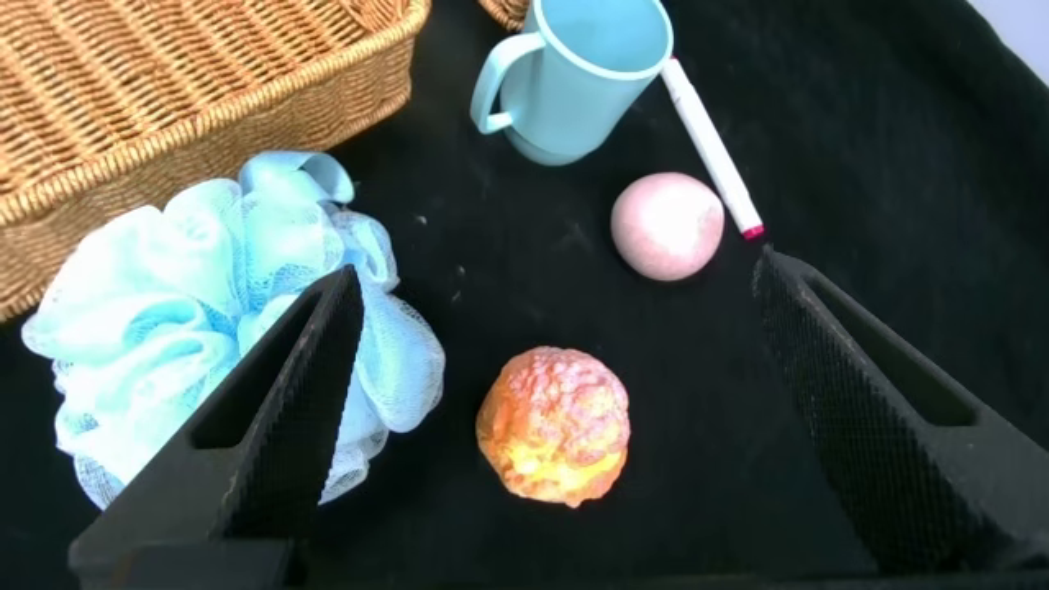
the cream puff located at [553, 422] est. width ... 7 cm
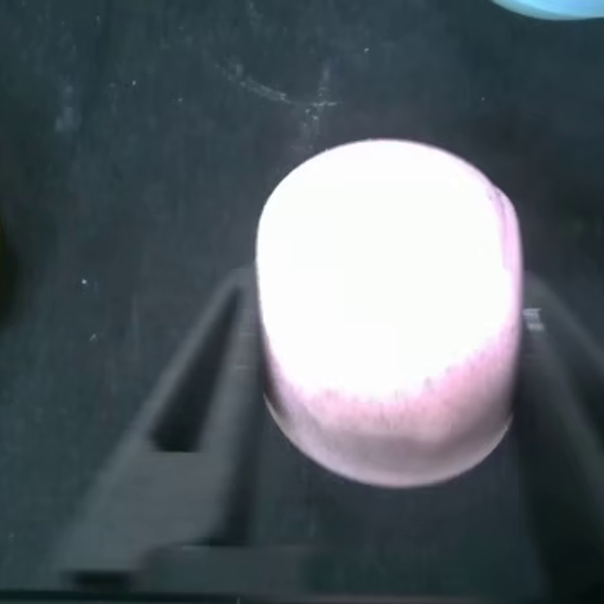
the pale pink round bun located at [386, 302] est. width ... 5 cm
